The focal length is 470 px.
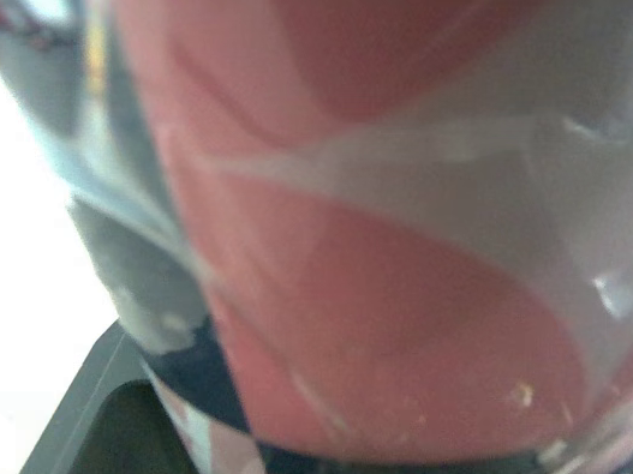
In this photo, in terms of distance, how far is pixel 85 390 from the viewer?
0.207 feet

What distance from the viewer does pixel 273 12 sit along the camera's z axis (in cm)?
4.1

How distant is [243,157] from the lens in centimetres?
4.8

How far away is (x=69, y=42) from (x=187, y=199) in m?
0.021

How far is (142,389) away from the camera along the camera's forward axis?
2.58 inches

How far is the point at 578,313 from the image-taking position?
5.6cm

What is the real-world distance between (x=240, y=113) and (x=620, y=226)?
44 millimetres

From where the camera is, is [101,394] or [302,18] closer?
[302,18]

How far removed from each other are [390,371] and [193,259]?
2.6cm

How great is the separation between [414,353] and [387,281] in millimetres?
10

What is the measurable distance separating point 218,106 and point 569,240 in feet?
0.133

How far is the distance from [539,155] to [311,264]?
0.086ft

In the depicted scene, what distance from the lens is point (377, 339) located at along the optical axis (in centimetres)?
5.4

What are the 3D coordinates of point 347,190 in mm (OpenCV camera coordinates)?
(3, -5, 47)

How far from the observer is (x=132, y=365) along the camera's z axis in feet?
0.215

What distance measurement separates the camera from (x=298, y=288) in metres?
0.053

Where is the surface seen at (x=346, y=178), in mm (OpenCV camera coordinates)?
(3, -6, 47)

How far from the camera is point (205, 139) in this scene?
48 mm

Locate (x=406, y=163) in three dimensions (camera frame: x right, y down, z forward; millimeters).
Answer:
(9, -7, 46)
